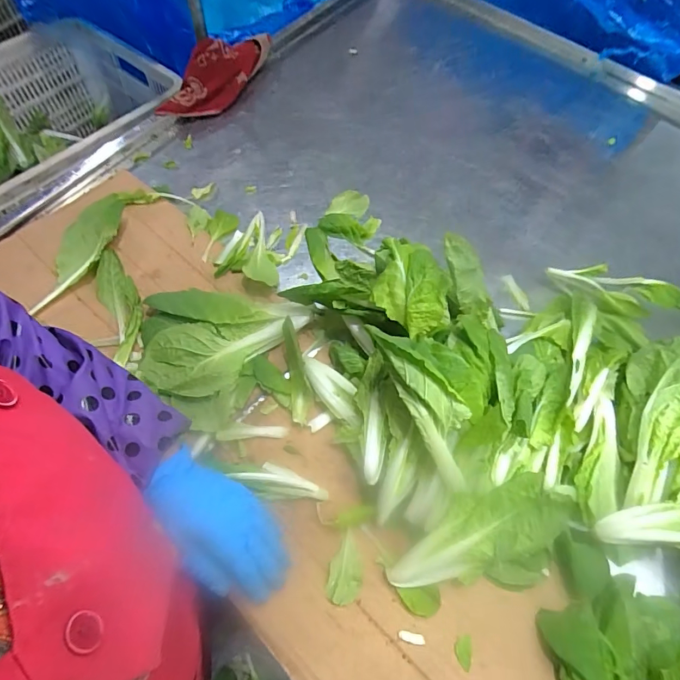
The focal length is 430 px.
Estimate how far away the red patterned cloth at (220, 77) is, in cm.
71.8
